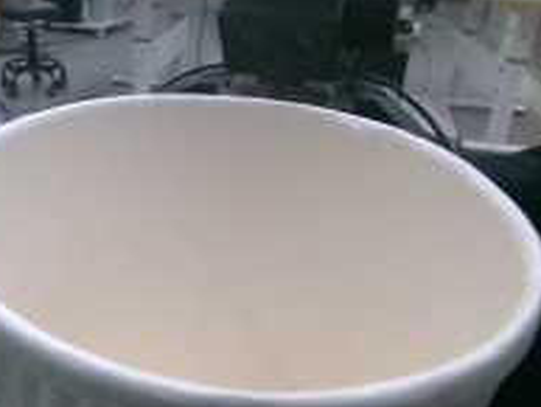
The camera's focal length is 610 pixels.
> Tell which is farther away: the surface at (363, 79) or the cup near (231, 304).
the surface at (363, 79)
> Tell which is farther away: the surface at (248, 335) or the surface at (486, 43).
the surface at (486, 43)
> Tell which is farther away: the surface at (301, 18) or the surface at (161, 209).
the surface at (301, 18)
